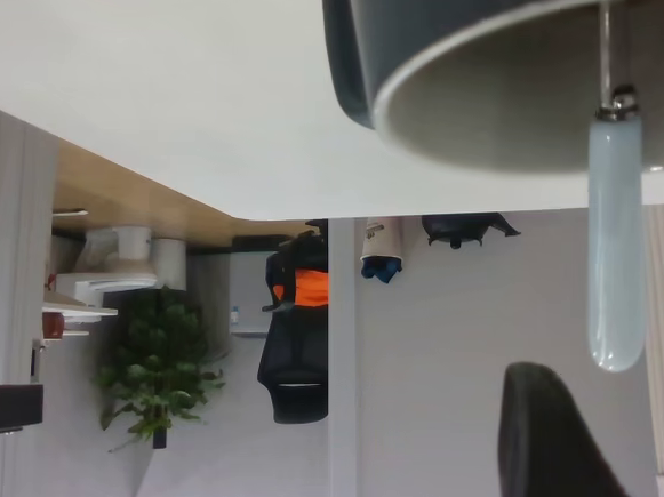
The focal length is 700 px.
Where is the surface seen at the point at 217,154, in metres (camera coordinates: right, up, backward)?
(-0.077, 0.064, -0.478)

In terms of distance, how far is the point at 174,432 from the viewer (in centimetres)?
548.9

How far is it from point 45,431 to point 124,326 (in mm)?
1089

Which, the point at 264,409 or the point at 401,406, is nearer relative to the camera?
the point at 401,406

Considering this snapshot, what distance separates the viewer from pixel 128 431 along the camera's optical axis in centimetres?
564.1

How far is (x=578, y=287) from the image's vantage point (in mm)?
1372

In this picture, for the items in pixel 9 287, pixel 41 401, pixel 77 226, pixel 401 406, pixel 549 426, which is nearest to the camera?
pixel 549 426

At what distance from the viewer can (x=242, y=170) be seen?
51.7cm

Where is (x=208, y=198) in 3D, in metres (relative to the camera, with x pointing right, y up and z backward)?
(-0.107, 0.044, -0.610)

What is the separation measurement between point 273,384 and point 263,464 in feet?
5.993

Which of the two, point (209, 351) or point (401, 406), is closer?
point (401, 406)

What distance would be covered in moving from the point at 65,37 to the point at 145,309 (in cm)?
549.4

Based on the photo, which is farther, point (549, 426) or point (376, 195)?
point (376, 195)

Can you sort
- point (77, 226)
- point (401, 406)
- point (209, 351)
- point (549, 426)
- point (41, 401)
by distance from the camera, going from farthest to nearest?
1. point (209, 351)
2. point (77, 226)
3. point (401, 406)
4. point (41, 401)
5. point (549, 426)

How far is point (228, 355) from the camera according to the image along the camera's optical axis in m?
5.403

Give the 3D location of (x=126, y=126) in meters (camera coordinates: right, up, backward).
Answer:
(-0.123, 0.073, -0.424)

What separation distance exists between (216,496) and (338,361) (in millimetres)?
4163

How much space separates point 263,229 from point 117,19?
183.11 inches

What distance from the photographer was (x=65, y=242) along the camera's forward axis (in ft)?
17.278

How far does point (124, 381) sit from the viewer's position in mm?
5623

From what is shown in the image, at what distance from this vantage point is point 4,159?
76.54 inches

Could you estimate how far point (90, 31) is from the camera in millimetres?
299

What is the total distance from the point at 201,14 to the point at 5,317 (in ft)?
6.018
